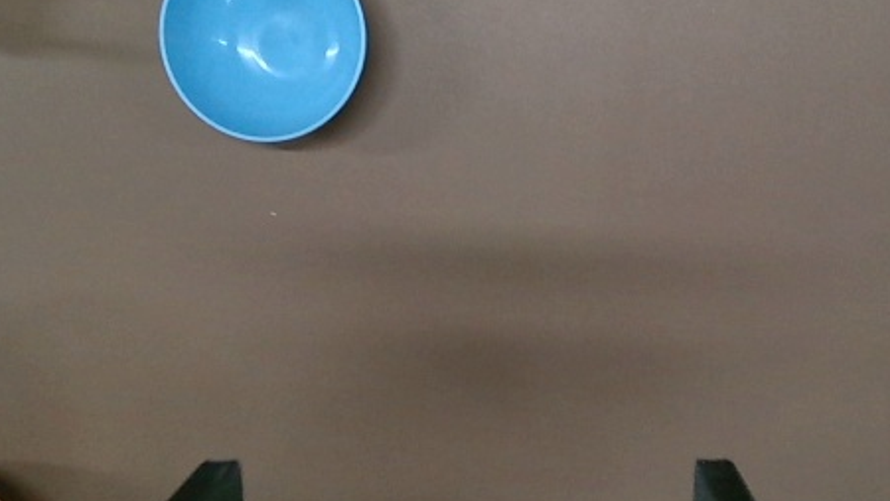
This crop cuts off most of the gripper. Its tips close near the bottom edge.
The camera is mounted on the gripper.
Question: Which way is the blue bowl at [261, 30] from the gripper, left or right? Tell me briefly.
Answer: left

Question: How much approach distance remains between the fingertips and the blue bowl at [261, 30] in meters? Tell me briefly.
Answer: Roughly 0.374 meters.

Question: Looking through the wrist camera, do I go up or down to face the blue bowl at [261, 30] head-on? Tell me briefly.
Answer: Up, as the camera sees it.

